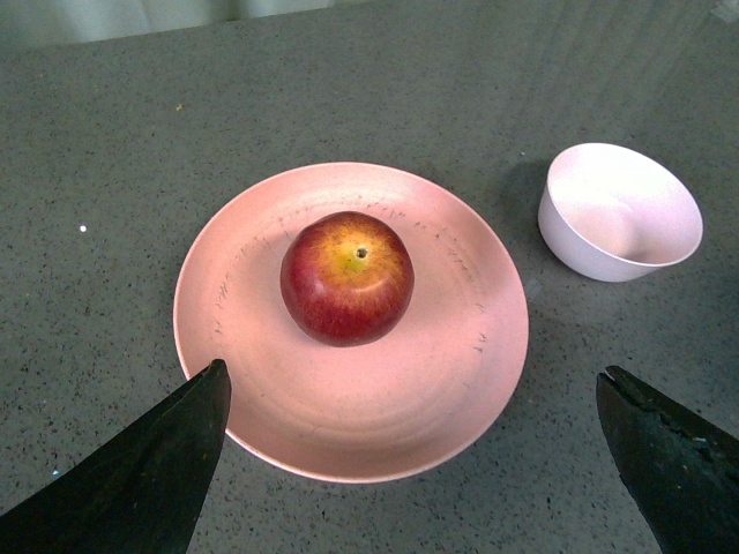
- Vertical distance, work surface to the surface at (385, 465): 2.2 cm
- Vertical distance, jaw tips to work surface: 18.1 cm
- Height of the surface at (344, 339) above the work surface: 4.3 cm
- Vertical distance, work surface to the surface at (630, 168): 3.4 cm
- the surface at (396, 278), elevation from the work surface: 6.9 cm
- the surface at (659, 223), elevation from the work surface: 2.2 cm
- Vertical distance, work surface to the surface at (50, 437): 0.0 cm
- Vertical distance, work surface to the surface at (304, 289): 6.1 cm
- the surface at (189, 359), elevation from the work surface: 2.6 cm
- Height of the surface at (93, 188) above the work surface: 0.0 cm
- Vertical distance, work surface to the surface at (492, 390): 2.0 cm
